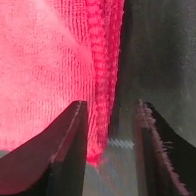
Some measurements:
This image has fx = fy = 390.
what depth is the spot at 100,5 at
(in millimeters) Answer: approximately 143 mm
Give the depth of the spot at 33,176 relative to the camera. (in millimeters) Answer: approximately 80 mm
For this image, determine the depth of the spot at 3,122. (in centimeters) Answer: approximately 17.7 cm
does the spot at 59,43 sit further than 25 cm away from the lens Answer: no
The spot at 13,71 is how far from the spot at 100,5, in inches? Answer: approximately 1.9 in
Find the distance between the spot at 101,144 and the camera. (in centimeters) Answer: approximately 16.6 cm
